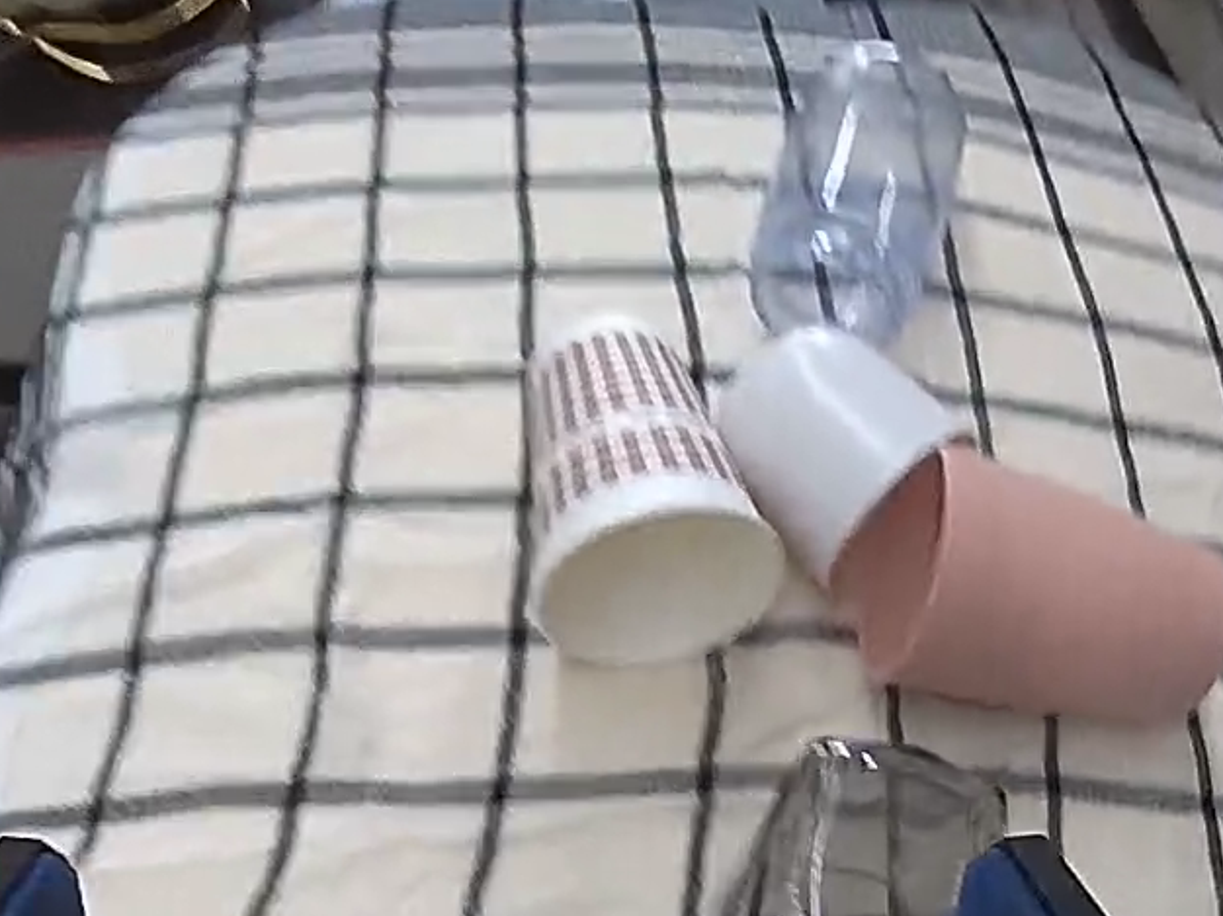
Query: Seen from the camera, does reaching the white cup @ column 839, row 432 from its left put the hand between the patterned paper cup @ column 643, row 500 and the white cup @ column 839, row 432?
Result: yes
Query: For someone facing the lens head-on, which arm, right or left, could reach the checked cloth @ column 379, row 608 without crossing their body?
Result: right
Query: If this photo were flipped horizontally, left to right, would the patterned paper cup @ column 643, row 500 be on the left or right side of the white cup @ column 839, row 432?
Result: right
